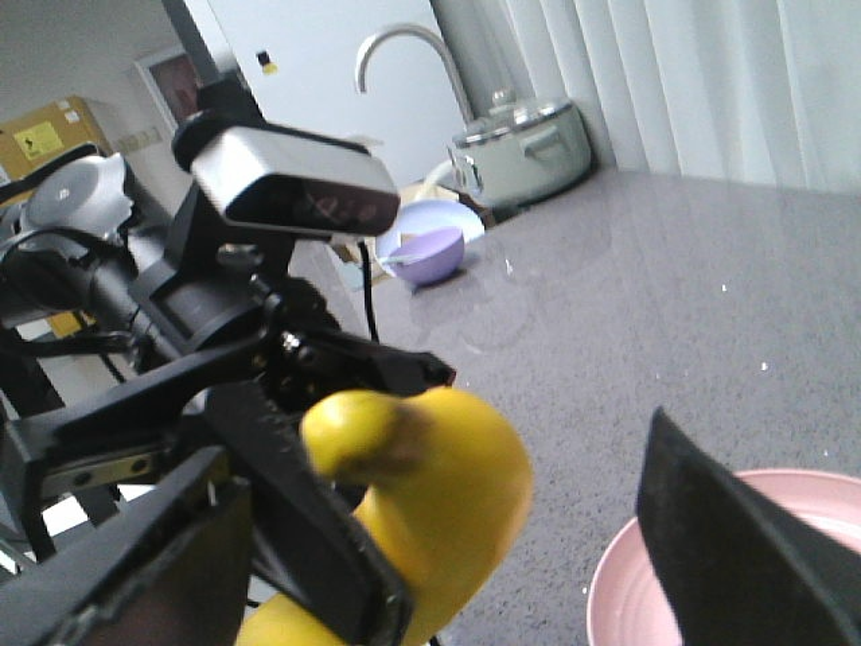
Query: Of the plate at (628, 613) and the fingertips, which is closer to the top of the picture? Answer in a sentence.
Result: The fingertips are closer to the top edge than the plate at (628, 613).
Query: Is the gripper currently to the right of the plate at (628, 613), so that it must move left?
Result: no
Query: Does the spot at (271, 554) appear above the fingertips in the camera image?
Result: No.
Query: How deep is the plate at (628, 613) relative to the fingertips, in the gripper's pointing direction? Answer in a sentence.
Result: In the pointing direction, the distance still to close between the jaws and the plate at (628, 613) is 0.20 m.
